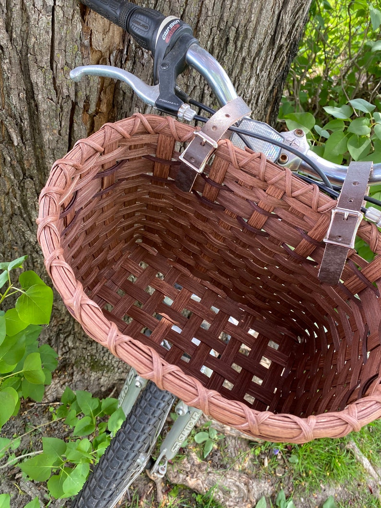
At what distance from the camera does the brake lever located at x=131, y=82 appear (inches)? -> 21.5
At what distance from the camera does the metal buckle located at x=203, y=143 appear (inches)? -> 21.9
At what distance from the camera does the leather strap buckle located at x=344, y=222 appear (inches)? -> 21.0
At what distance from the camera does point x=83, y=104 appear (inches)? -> 25.5
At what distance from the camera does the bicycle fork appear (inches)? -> 30.0
